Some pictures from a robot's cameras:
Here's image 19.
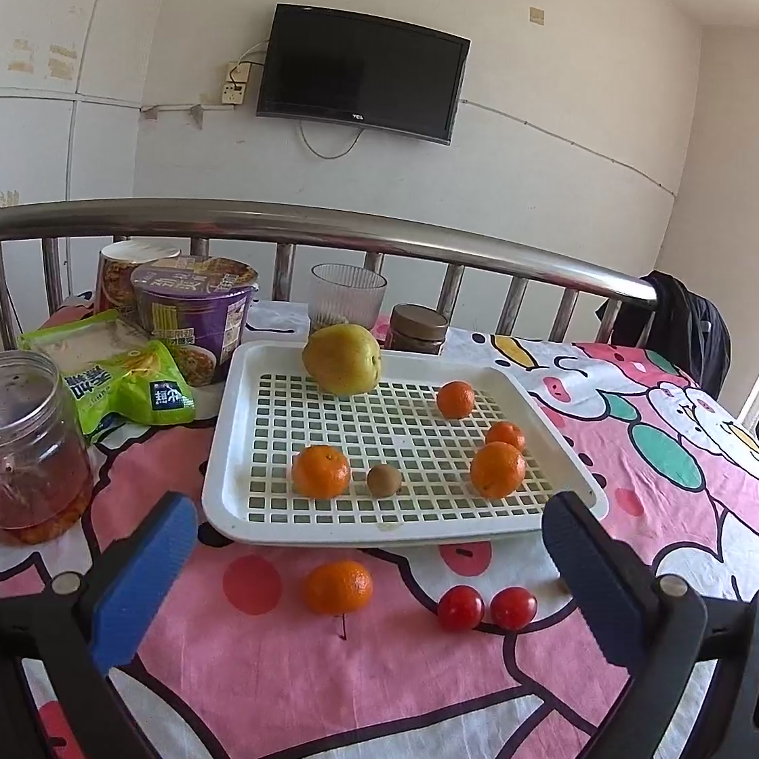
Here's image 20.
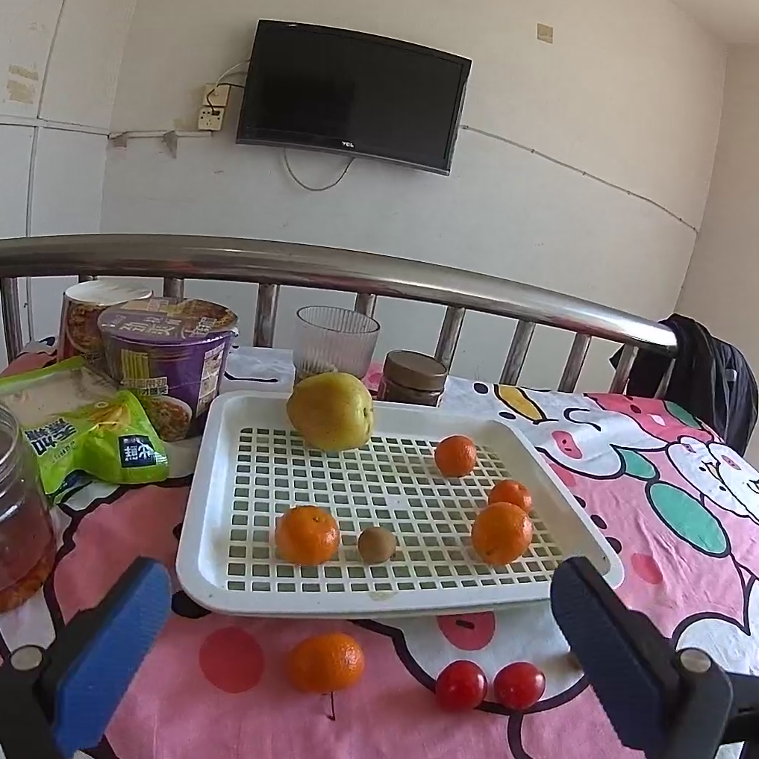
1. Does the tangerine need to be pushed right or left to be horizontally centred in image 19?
left
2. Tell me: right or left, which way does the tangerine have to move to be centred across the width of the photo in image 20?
left
